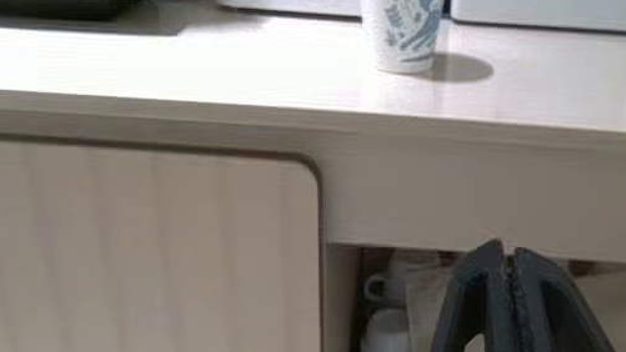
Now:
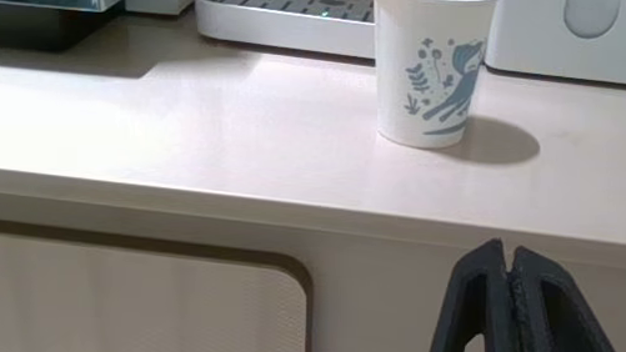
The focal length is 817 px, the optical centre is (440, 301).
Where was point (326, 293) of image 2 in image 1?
[334, 183]
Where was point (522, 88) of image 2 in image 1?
[483, 33]
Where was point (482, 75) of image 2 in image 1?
[448, 24]
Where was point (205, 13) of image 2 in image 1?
out of view
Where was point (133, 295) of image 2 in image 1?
[185, 190]
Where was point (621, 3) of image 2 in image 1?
out of view
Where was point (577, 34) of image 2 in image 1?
out of view
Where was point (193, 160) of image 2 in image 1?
[225, 85]
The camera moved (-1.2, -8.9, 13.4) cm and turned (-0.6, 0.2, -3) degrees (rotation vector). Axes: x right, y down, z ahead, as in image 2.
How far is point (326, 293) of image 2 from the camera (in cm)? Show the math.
In image 1: (334, 183)
Lens distortion: small
Without the rotation = (334, 183) rotated by (0.6, -0.2, 3) degrees = (337, 169)
Parallax in y = 169 - 293 = -124 px
Pixels from centre = 169 - 301 = -132 px
Depth = (focal length · move down - pixels from centre · move ahead) / parallax = (817 · (-8.9) - (-132) · 13.4) / (-124) = (-7271.3 - (-1768.8)) / (-124) = -5502.5 / (-124) = 44.4 cm
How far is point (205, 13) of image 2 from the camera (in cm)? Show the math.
In image 1: out of view, so can't triangulate
Estimated depth ≈ 58.7 cm
